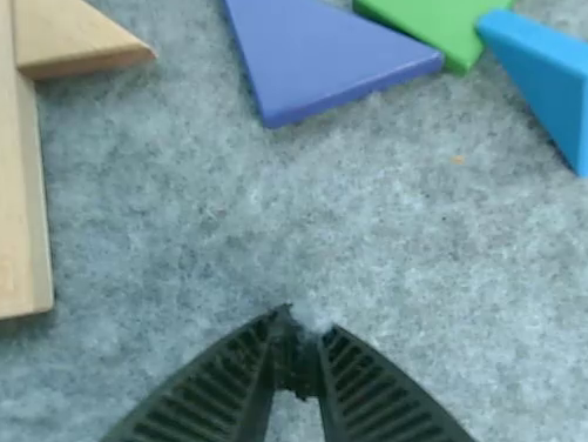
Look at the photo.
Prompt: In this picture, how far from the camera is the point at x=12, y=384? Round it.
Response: 0.14 m

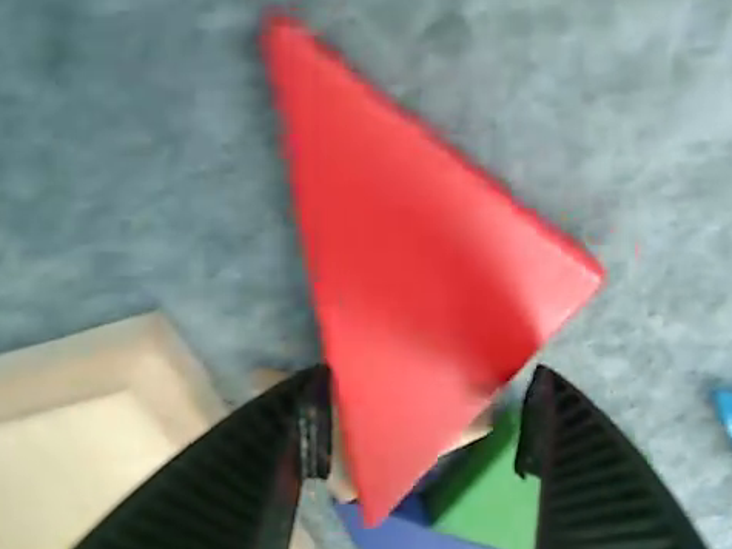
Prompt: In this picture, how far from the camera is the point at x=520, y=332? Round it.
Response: 0.12 m

